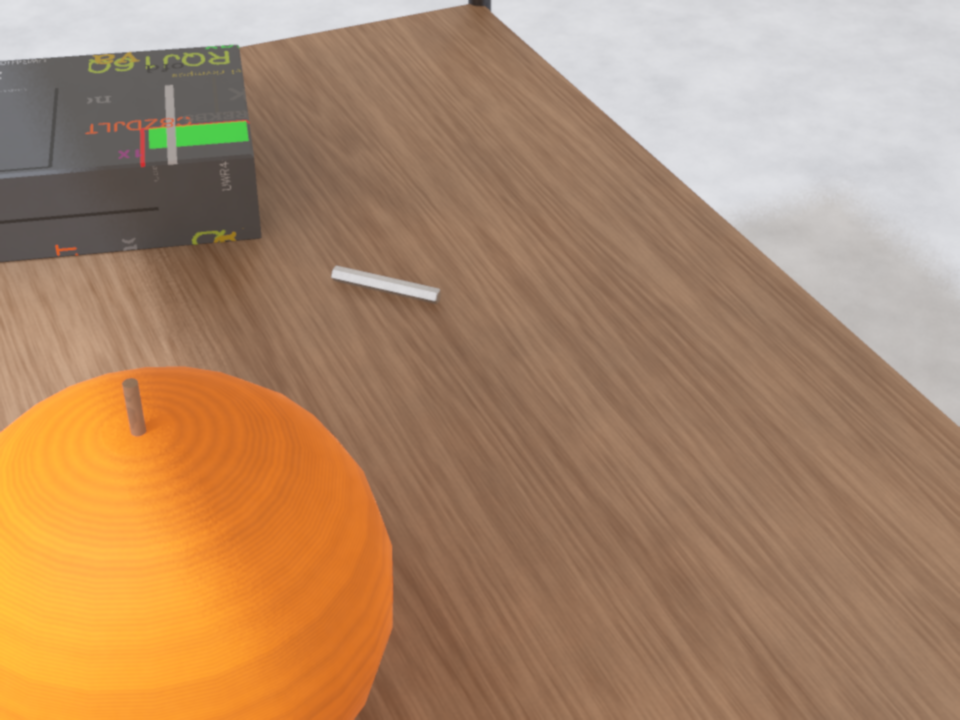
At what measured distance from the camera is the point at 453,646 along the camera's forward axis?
298 millimetres

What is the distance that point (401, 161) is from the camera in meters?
0.454

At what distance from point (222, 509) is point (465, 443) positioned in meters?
0.127

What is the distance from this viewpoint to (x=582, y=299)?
396mm

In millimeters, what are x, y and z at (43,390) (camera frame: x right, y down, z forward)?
(-110, 8, 362)

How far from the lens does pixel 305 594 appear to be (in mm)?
230

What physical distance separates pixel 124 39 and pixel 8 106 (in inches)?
30.59

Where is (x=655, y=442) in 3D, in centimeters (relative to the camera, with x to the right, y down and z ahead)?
(4.3, 2.0, 34.9)

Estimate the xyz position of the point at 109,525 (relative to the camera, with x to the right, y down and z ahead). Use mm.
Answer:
(-57, 26, 222)

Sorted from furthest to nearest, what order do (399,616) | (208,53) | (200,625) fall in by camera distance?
(208,53)
(399,616)
(200,625)

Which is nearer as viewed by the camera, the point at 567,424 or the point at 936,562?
the point at 936,562

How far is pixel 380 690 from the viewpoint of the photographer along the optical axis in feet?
0.947

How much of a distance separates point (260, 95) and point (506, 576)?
0.235 m

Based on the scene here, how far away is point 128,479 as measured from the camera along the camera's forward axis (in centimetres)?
22.8

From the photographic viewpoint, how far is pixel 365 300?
0.394m

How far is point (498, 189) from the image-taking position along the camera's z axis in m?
0.441

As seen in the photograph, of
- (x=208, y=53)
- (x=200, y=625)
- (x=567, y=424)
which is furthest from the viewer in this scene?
(x=208, y=53)

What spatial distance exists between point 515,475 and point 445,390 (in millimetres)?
36

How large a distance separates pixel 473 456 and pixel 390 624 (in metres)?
0.092

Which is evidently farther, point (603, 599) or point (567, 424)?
point (567, 424)

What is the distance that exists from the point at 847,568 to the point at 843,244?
651 mm

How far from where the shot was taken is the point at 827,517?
0.330 metres
